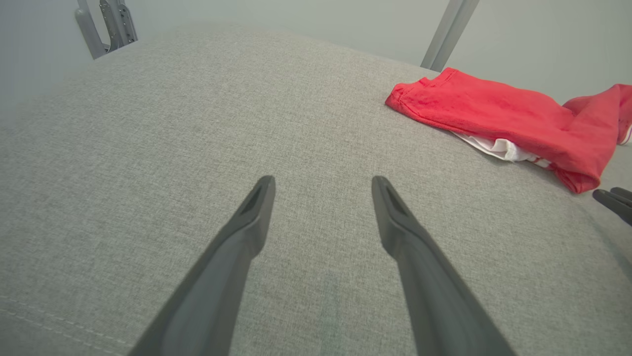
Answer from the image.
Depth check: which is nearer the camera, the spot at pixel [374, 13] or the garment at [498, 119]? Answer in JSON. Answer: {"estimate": "garment at [498, 119]"}
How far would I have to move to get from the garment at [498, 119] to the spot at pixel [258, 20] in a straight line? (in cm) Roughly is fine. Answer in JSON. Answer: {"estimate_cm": 70}
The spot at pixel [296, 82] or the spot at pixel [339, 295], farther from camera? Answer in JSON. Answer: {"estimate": "spot at pixel [296, 82]"}
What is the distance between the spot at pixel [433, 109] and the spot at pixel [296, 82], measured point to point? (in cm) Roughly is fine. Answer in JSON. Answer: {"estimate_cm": 16}
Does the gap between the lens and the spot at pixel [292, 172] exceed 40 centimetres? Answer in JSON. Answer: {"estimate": false}
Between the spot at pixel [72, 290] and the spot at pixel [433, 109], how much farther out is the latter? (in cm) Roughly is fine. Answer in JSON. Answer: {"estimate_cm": 14}
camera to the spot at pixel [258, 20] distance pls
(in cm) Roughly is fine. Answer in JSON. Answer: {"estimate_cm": 71}
